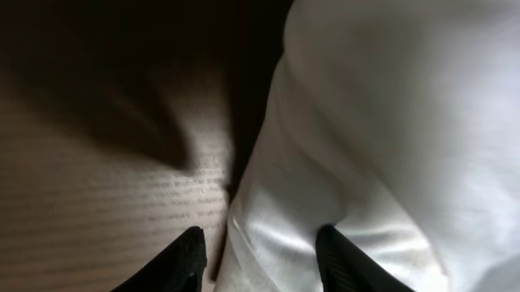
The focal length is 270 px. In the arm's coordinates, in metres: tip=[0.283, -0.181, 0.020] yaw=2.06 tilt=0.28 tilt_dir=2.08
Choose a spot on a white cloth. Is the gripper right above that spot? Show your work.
White cloth: pixel (385, 157)
Spot straight below the gripper: (248, 209)
Gap right in the image ≈ 0.058 m
Gap up in the image ≈ 0.019 m
Image right, in the arm's axes = (cos(yaw), sin(yaw)) = (cos(2.06), sin(2.06)) = (-0.470, 0.883)
Image up, in the arm's axes = (-sin(yaw), cos(yaw)) = (-0.883, -0.470)
Move = gap right × image right + gap up × image up = 0.058 × (-0.470, 0.883) + 0.019 × (-0.883, -0.470) = (-0.044, 0.042) m
New position = tip + move = (0.283, -0.181) + (-0.044, 0.042) = (0.239, -0.139) m
Length of the move = √((-0.044)² + 0.042²) = 0.061 m
Lined up (within 0.02 m)? 0.061 ≥ 0.02, so no
